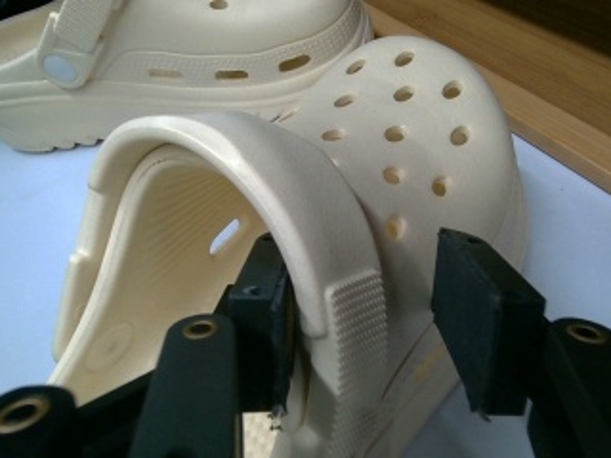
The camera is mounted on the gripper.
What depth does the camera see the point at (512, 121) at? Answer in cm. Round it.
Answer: 20 cm
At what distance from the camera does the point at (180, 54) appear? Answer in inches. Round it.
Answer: 9 in
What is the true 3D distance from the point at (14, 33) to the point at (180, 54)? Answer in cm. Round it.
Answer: 14 cm
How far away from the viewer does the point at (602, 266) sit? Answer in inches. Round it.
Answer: 6 in
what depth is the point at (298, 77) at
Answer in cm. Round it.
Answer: 23 cm
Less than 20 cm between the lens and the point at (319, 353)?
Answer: yes
